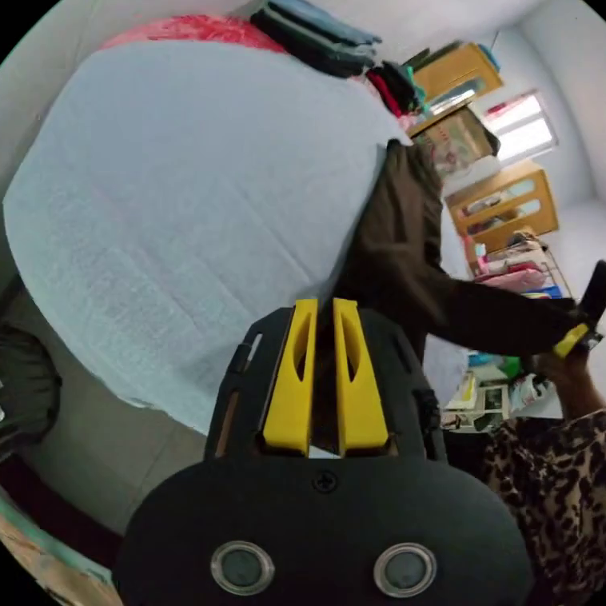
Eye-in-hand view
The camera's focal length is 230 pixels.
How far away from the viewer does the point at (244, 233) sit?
0.207 meters

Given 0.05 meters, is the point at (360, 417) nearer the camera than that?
no

